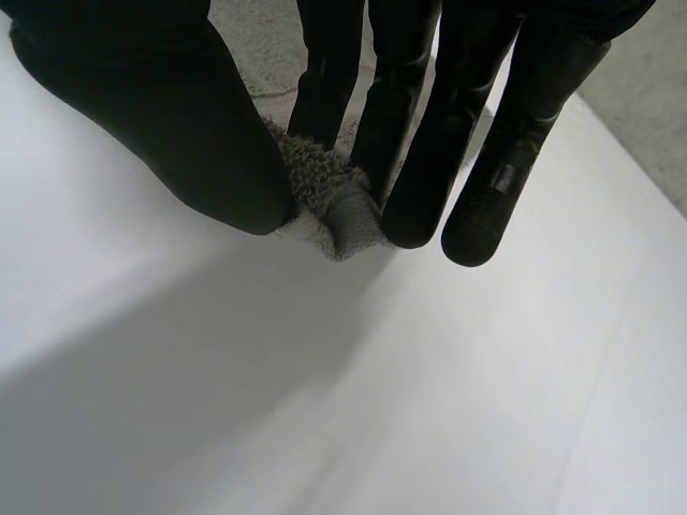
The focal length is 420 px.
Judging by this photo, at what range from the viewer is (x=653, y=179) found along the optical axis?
619 millimetres

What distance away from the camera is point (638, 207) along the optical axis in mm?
556

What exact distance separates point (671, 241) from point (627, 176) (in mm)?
105

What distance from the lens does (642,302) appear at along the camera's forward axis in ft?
1.42

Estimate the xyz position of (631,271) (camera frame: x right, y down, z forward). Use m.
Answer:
(0.317, 0.020, 0.455)

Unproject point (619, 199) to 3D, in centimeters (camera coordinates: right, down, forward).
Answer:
(36.4, -7.1, 54.4)

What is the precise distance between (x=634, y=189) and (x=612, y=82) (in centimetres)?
16.0

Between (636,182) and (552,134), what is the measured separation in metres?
0.16

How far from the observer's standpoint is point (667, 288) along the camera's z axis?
0.48 m

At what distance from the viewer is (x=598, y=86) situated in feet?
2.02

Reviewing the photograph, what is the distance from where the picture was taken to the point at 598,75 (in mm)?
609

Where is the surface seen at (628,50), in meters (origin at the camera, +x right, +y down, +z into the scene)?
(0.397, -0.279, 0.575)

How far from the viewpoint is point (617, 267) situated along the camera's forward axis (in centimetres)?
44.4

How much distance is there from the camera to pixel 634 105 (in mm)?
597

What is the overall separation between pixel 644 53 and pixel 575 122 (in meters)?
0.12

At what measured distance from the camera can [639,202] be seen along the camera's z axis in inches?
22.25
